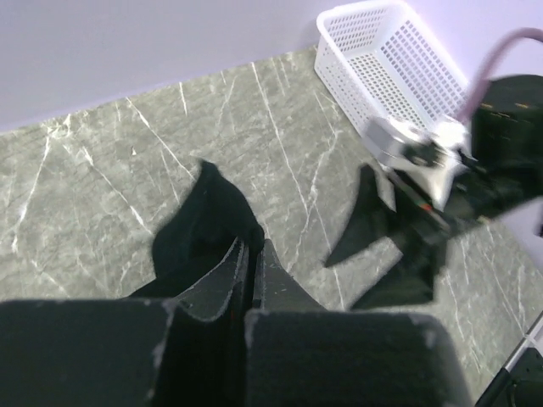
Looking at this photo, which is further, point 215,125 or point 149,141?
point 215,125

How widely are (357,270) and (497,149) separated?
0.325 meters

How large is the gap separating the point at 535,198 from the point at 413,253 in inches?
4.77

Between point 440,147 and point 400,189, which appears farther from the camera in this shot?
point 400,189

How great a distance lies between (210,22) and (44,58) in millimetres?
225

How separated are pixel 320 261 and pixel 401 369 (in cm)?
50.8

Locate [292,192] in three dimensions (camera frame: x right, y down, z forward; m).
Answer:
(0.036, -0.021, 0.555)

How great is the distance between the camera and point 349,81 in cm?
58.5

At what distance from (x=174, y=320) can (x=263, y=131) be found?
559 millimetres

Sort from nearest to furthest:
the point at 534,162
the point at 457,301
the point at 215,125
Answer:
the point at 534,162 → the point at 215,125 → the point at 457,301

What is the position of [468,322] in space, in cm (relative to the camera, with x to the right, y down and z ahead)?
(35.2, 20.8, 58.3)

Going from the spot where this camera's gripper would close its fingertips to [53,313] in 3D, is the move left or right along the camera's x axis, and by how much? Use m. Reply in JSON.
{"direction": "left", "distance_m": 0.016}

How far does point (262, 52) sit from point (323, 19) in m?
0.124

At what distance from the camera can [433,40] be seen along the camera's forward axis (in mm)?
682

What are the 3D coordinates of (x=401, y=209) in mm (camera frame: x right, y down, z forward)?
(116, 4, 292)

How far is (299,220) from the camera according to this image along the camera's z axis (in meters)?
0.541

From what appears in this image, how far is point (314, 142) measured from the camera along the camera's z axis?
60.8cm

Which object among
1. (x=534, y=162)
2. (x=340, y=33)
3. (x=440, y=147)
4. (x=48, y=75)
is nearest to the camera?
(x=440, y=147)

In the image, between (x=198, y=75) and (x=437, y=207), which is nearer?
(x=437, y=207)

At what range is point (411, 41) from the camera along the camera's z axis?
2.314 ft

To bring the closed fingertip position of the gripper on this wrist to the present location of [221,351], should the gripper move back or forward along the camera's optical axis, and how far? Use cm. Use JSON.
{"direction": "back", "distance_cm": 9.7}

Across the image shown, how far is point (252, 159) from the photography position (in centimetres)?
55.2

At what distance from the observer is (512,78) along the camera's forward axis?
0.838 ft

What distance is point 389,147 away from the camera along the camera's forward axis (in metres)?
0.236

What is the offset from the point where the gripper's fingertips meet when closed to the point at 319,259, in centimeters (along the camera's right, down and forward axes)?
(8.4, 6.7, 38.0)

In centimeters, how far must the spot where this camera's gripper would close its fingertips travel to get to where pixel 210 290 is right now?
6.4

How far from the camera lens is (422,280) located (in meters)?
0.294
